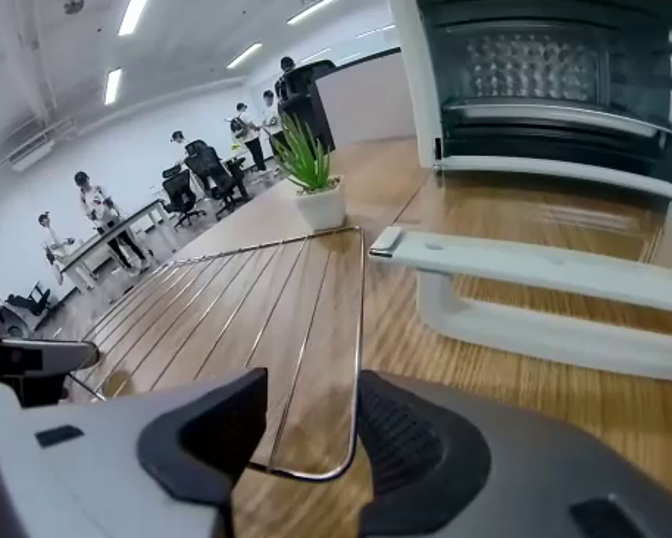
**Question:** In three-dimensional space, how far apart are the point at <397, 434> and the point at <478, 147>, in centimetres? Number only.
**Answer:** 30.1

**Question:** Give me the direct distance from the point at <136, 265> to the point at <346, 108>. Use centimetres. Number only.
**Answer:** 331.4

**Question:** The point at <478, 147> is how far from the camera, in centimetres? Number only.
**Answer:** 22.7

